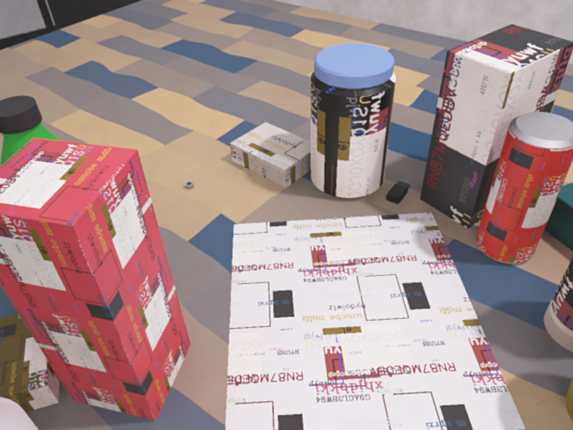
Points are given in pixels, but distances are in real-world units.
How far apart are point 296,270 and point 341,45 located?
23.4 centimetres

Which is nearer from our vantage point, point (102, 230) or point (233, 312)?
point (102, 230)

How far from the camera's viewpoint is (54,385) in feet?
1.207

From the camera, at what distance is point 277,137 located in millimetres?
597

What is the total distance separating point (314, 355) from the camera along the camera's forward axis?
0.395 meters

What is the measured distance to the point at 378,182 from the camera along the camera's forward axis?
1.772ft

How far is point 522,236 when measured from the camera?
1.432 ft

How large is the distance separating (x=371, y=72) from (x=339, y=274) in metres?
0.189

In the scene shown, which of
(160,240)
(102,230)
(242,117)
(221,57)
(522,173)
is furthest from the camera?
(221,57)

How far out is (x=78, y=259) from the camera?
249 millimetres

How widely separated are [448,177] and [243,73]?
17.12 inches

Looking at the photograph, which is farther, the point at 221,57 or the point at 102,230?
the point at 221,57

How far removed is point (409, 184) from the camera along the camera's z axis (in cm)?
55.1

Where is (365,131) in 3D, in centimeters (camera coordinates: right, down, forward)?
(7.8, -8.2, 48.4)

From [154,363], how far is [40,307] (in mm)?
89

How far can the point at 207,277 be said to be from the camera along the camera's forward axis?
0.463 m

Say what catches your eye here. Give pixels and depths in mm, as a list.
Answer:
- box (485, 111): 426 mm
- plug (397, 192): 537 mm
- can (526, 184): 403 mm
- jar (351, 118): 474 mm

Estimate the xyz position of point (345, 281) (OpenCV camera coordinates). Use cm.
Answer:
(5.4, 6.1, 45.3)
